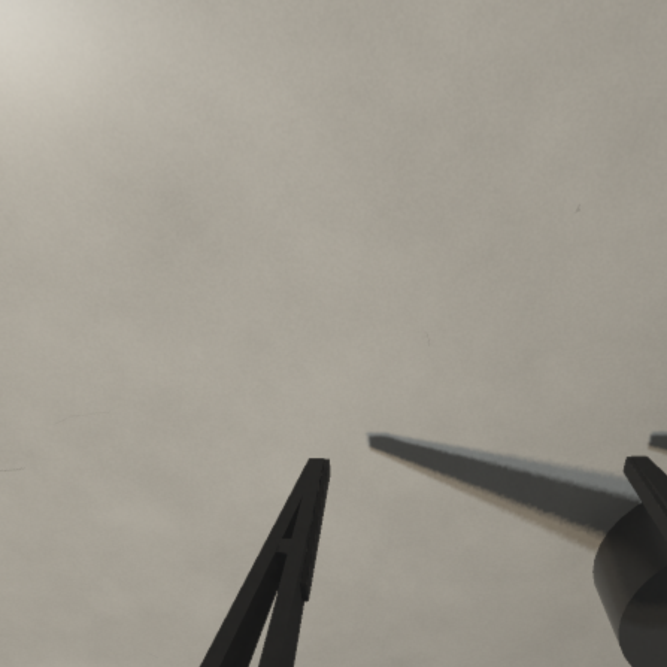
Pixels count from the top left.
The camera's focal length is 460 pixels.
- distance from camera to pixel (x=176, y=139)? Measure in cm. Answer in JSON.
- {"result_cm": 10.0}
- distance from camera to pixel (x=255, y=518)? Measure in cm. Answer in JSON.
- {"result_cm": 14.3}
- distance from camera to pixel (x=372, y=148)? Measure in cm. Answer in JSON.
- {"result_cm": 10.0}
- Alignment to pixel (x=176, y=139), two components please: lateral and vertical. Measure in cm. Answer in JSON. Count right and up as positive.
- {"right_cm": -6.8, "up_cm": 7.6}
- How far is pixel (x=372, y=148) displaced sideways from the gripper fingers? Measure in cm. Answer in JSON. Positive means right.
- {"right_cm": -2.6}
